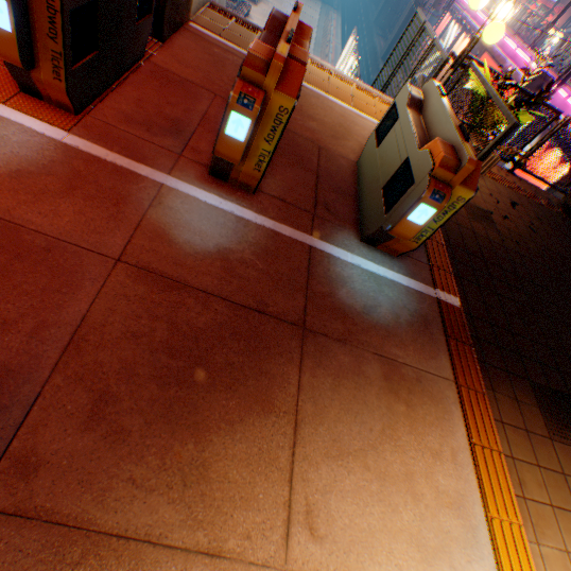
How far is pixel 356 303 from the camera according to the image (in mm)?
3183

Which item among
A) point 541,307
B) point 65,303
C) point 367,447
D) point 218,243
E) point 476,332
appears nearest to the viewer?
point 65,303

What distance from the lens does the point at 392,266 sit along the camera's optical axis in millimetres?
3771

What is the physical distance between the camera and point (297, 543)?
6.01 ft

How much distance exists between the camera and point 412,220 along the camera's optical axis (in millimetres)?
3159

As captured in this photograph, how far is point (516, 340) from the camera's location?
13.0ft

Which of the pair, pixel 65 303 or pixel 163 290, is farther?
pixel 163 290

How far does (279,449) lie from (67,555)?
1158 mm

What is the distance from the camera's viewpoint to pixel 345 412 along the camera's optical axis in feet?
8.04

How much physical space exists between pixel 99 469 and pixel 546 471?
11.4 feet

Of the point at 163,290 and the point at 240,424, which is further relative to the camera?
the point at 163,290

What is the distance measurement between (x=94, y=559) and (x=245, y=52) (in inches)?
254

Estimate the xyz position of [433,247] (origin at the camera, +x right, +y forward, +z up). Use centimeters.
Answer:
(183, 436, 46)

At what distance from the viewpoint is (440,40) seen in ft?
93.7

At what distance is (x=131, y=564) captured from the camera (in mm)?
1485

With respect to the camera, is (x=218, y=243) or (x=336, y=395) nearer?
(x=336, y=395)

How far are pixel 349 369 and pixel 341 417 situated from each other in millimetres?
407

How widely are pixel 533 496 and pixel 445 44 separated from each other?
33.7m

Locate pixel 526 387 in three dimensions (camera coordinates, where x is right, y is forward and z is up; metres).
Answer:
(2.41, 3.53, -1.03)

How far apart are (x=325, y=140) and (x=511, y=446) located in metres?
4.14

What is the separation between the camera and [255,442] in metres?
2.05

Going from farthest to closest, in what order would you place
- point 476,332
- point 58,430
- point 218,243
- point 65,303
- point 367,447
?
point 476,332 > point 218,243 > point 367,447 > point 65,303 > point 58,430

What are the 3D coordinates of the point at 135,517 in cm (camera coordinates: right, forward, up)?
(-74, 159, -114)
